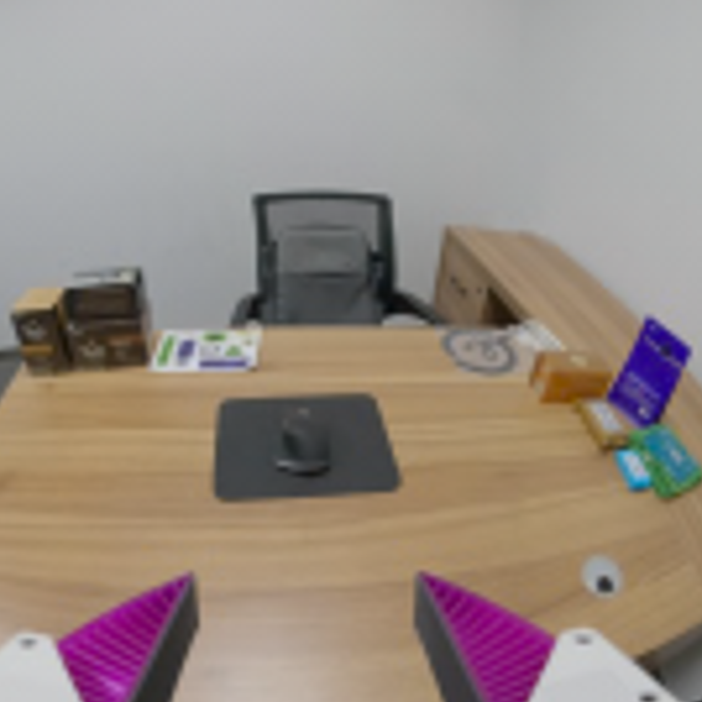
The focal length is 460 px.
Q: Tell me: the point at <605, 683> or the point at <180, 222>, which is nearer the camera?
A: point at <605, 683>
Q: Give me the depth of the point at <421, 484>. Answer in meters.
A: 0.61
Q: Which is closer to where the photo was taken from, the point at <390, 484> or the point at <138, 154>?
A: point at <390, 484>
Q: Estimate the distance from the camera to the point at <55, 259>. Answer in meters.
A: 1.81
